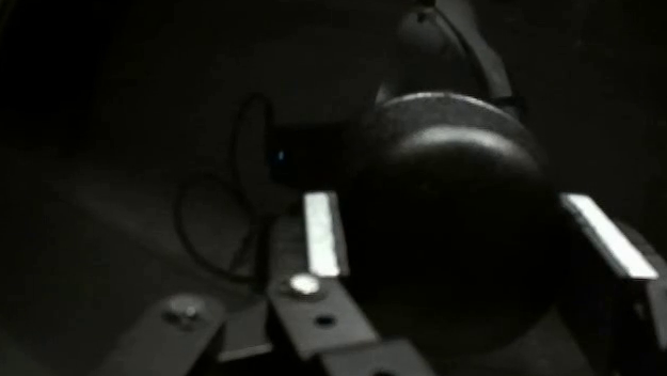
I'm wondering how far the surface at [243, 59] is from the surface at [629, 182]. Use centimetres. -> The distance separating the surface at [629, 182] and the surface at [243, 59] is roughly 11.0 cm.
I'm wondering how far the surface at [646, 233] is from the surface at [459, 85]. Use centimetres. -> The distance separating the surface at [459, 85] and the surface at [646, 233] is roughly 6.7 cm.
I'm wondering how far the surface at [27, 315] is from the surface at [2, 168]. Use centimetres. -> The distance separating the surface at [2, 168] and the surface at [27, 315] is roughly 4.1 cm.
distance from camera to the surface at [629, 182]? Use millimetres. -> The estimated depth of the surface at [629, 182] from the camera is 218 mm.
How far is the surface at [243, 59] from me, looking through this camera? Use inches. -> The camera sees the surface at [243, 59] at a depth of 8.1 in.
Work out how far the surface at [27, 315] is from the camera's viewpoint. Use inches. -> From the lens, the surface at [27, 315] is about 8.3 in away.
